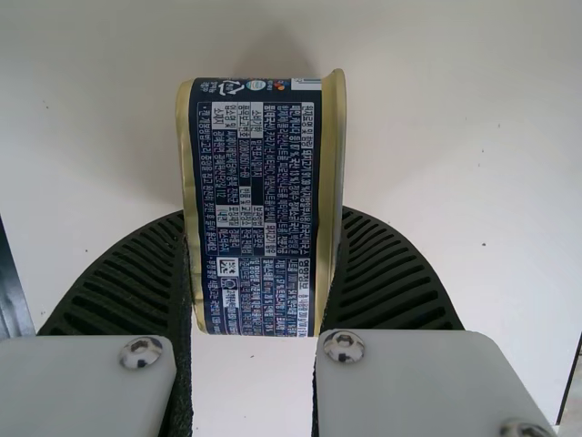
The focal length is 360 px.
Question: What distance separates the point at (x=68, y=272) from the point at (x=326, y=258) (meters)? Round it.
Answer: 0.15 m.

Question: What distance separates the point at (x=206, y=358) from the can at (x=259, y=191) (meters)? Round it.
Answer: 0.14 m.

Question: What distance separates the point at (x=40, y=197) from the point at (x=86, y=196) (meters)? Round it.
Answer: 0.02 m.

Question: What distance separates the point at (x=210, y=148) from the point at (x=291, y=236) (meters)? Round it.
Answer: 0.03 m.

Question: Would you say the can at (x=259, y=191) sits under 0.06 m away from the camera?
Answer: Nope.

